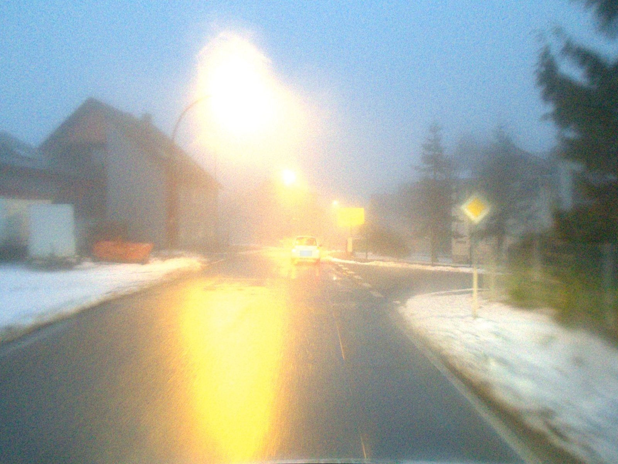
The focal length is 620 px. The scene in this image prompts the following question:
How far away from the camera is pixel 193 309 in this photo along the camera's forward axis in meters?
12.4

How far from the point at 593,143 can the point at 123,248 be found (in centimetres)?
1851

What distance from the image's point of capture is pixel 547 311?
9.72 meters

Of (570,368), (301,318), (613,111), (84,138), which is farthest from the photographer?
(84,138)

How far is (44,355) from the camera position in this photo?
7781mm

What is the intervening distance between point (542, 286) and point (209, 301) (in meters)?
7.17

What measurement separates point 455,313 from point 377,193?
56041mm

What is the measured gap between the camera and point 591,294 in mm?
8292

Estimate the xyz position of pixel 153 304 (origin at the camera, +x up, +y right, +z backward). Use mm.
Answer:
(-1449, -3279, -13261)

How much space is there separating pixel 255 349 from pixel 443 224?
425 centimetres

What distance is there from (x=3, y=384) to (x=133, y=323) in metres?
4.15

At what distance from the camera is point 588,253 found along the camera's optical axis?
27.8 ft

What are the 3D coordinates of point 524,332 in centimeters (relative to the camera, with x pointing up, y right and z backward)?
(-142, 319, -918)

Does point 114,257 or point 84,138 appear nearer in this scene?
point 114,257

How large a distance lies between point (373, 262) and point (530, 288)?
78.0 ft

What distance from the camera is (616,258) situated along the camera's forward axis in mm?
7655

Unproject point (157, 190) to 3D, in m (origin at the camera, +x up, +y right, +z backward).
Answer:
(2.97, -11.48, -47.36)

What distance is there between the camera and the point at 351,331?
971 centimetres

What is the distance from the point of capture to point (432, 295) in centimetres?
1594

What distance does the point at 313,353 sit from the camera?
8.02 metres

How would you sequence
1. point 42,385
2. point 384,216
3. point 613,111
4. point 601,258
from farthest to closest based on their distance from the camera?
point 384,216, point 613,111, point 601,258, point 42,385

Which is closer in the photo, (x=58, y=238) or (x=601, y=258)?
(x=601, y=258)

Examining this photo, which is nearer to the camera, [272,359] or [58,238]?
[272,359]
